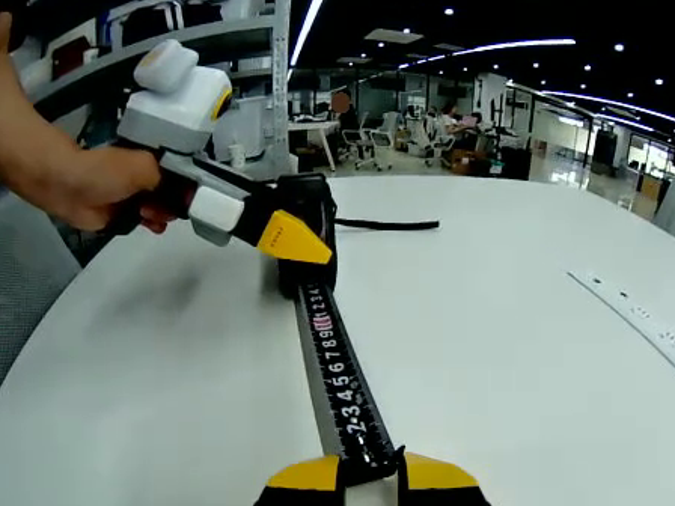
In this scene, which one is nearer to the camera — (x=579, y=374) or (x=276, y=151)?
(x=579, y=374)

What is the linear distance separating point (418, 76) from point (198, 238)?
6428mm

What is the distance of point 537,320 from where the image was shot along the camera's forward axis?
20.4 centimetres

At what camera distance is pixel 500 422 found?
130 mm

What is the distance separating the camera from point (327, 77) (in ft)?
18.33

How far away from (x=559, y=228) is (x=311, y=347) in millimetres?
421

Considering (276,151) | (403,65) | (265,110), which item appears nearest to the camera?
(276,151)

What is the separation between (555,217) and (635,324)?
0.30 metres

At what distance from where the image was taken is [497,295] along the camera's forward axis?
0.23 metres

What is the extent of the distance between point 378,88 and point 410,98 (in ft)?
2.08

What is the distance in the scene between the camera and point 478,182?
0.63 m

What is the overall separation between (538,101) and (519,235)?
635.0 centimetres

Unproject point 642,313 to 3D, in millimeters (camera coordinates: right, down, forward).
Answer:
(292, 44, 199)

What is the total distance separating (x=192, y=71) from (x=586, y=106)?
7.13m

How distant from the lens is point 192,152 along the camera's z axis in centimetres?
20.4

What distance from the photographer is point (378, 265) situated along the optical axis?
286mm

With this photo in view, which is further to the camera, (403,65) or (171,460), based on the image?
(403,65)

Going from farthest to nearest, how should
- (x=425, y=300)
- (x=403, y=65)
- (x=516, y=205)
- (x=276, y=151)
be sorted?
(x=403, y=65) > (x=276, y=151) > (x=516, y=205) > (x=425, y=300)

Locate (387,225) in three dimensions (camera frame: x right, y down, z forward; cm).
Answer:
(5.7, -3.3, 36.3)

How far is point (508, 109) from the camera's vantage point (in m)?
4.84

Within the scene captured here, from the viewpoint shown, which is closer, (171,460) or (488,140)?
(171,460)

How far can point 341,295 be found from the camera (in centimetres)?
24.4

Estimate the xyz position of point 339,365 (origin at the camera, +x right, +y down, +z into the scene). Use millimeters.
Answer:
(1, 57, 157)
